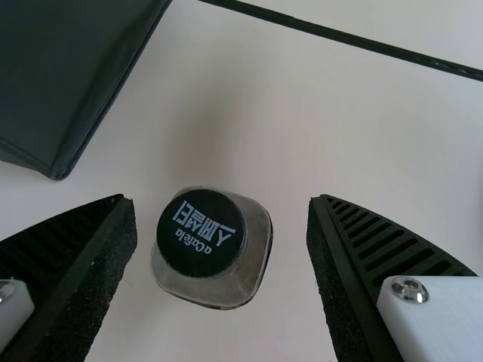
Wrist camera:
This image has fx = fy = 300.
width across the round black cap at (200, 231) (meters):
0.035
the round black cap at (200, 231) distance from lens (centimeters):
12.0
